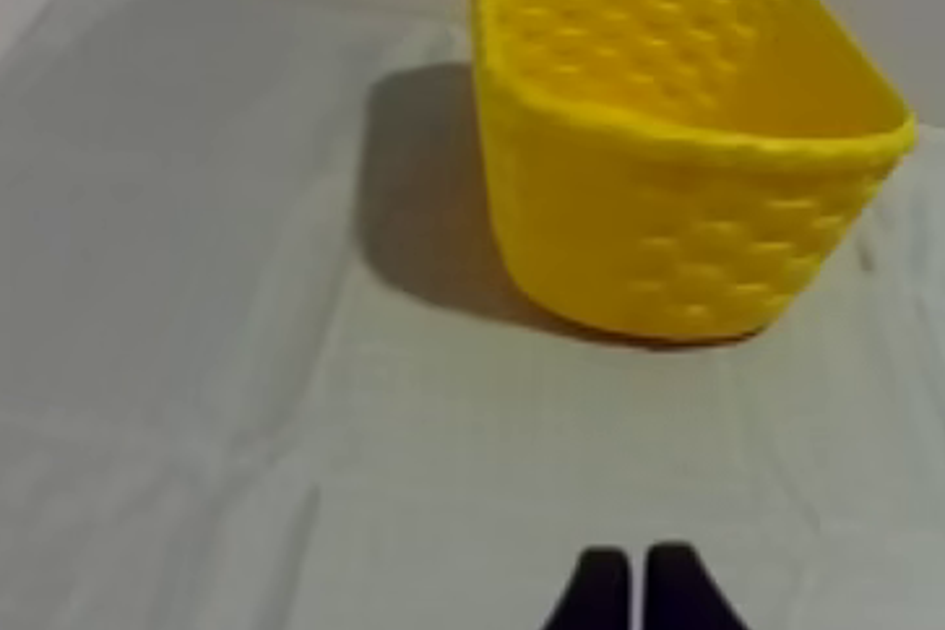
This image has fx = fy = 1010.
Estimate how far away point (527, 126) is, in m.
0.370
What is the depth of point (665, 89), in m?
0.586
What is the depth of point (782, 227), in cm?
40.4
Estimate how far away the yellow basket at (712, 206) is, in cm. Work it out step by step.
Physical size ~ 17.8 cm
Edge pixels: (482, 134), (912, 134)
Size in pixels = 912 - 482 = 430 px
Depth = focal length * physical size / size in pixels = 1010 * 17.8 / 430 = 41.8 cm
